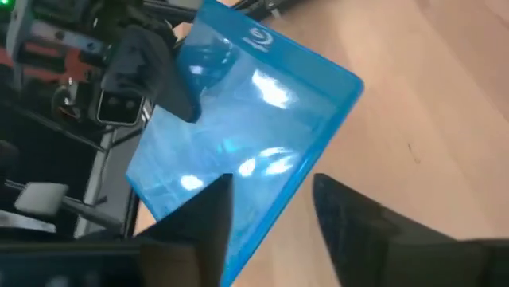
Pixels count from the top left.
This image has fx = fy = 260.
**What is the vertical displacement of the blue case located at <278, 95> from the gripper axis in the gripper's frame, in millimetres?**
29 mm up

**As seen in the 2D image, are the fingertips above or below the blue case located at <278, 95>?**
below

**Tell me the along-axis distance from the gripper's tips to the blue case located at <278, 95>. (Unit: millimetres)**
~56 mm

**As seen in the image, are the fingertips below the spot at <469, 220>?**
no

